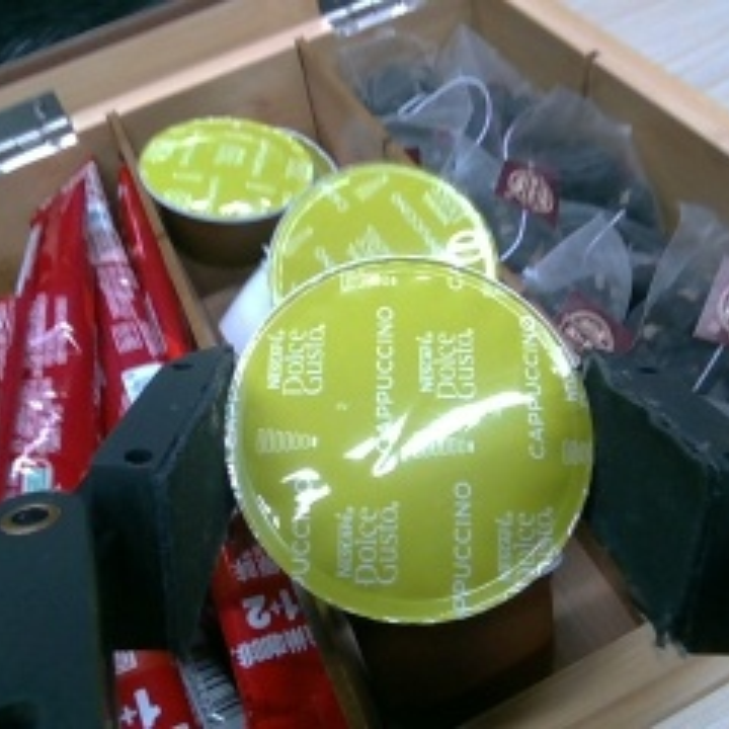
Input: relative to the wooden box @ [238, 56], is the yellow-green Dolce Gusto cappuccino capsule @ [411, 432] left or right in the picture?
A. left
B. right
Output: B
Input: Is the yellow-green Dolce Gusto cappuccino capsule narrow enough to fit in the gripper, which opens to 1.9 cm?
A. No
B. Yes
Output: A
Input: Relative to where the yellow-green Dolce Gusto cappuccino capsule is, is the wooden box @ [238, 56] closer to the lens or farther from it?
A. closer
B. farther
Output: B
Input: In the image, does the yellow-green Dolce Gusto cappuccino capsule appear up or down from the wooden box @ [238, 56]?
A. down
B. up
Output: A
